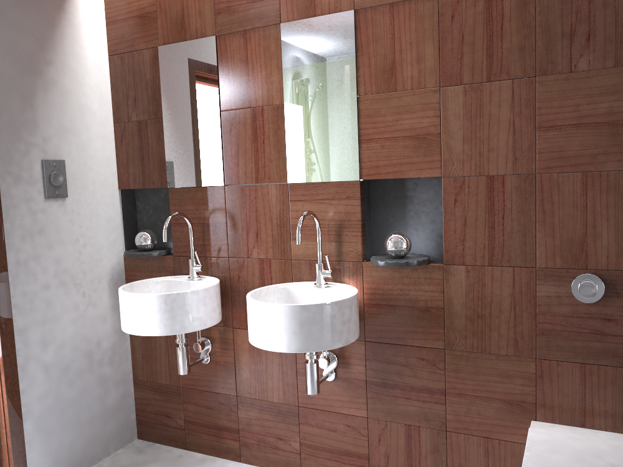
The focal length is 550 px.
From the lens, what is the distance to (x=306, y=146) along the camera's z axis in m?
2.21

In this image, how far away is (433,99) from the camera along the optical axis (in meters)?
1.97

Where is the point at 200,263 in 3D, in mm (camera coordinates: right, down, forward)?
(-503, 135, 2517)

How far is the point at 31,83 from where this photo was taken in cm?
227

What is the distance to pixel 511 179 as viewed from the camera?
1.88 metres

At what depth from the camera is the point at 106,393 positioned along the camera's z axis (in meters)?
2.64

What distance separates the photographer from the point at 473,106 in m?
1.91

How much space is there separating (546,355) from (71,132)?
2.13 m

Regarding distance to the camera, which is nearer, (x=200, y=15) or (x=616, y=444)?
(x=616, y=444)

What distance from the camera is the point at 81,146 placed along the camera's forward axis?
250 cm

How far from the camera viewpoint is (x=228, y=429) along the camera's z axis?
2.55 meters

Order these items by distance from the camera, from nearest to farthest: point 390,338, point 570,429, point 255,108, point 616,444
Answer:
point 616,444 < point 570,429 < point 390,338 < point 255,108

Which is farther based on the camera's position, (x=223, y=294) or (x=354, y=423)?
(x=223, y=294)

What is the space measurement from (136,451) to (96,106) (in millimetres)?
1662

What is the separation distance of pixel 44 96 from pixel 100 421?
1.49 metres

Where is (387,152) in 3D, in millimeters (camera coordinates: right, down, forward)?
(286, -304, 2067)

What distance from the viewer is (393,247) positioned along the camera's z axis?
203cm

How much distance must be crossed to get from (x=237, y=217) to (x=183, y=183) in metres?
0.32

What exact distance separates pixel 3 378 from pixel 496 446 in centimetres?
190

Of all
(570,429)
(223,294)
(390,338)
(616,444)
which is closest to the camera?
(616,444)

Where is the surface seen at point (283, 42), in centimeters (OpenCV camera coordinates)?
(-11, -76, 221)

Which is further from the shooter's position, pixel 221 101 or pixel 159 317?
pixel 221 101

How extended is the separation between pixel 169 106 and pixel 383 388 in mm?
1536
